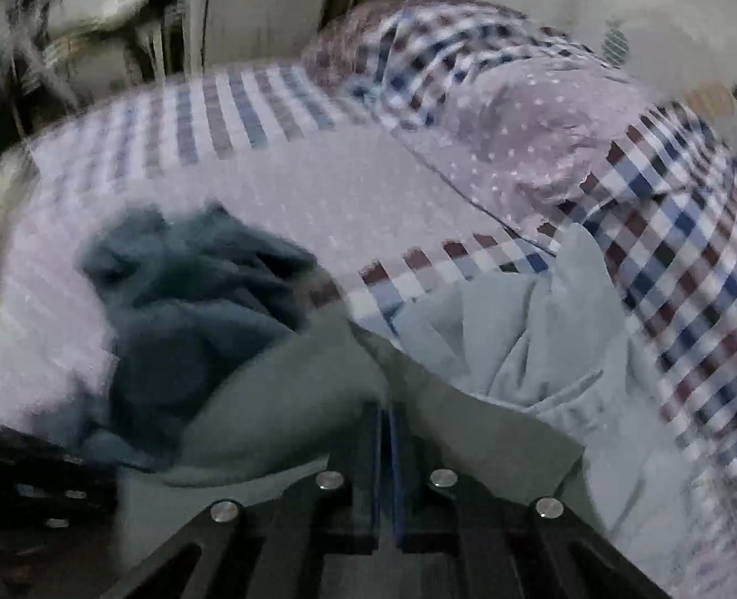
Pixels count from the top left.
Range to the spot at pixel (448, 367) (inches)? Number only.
8.8
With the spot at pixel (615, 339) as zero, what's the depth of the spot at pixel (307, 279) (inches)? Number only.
2.9
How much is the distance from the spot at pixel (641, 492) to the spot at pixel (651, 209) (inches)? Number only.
11.5
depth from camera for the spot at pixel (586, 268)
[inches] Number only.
9.0
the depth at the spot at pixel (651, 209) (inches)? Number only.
10.7
